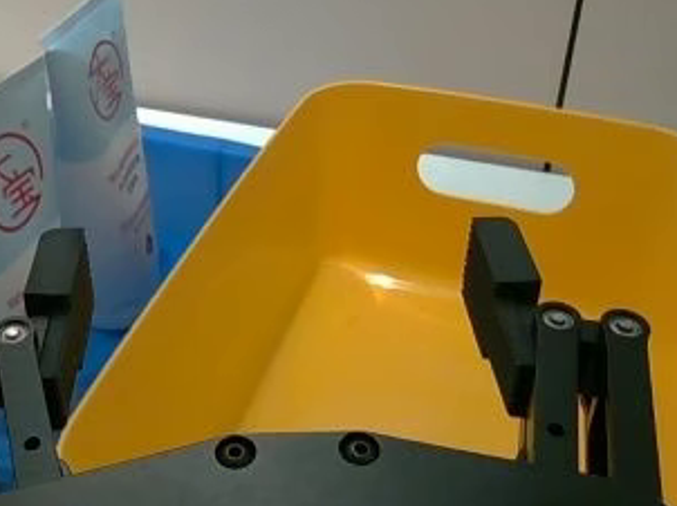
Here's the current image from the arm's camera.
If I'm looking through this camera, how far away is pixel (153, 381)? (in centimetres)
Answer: Approximately 30.9 cm.
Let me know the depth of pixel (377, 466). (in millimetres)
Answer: I'd say 125 mm.
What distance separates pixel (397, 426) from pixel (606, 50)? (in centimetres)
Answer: It comes to 30.3 cm.
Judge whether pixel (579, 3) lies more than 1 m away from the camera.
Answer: no
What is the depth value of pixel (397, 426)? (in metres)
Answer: Roughly 0.435 m from the viewpoint.
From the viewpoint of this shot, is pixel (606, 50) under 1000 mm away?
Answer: yes
